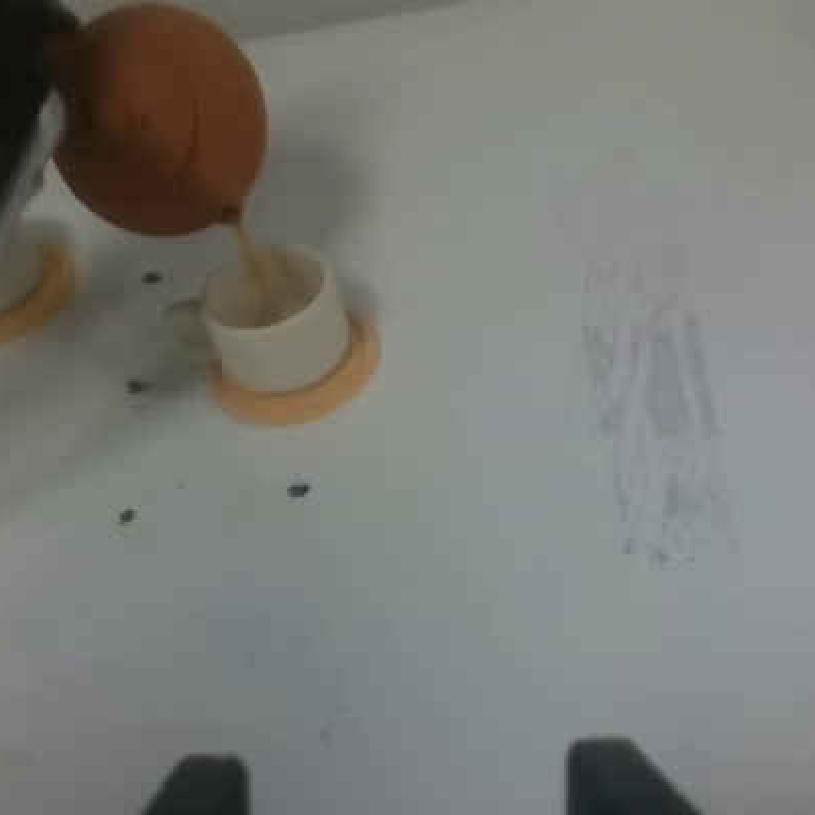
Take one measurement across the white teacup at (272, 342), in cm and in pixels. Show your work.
Real size ≈ 6.1 cm
Endpoints: (233, 263), (296, 389)
Apparent size = √((296 − 233)² + (389 − 263)²) = 141 px
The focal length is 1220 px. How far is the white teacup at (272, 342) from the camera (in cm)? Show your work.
Depth = focal length × real size / apparent size = 1220 × 6.1 / 141 = 52.8 cm
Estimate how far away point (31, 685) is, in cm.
44.4
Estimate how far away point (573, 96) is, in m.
0.61
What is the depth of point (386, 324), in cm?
52.9
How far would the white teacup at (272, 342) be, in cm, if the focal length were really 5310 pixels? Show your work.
Depth = focal length × real size / apparent size = 5310 × 6.1 / 141 = 229.7 cm
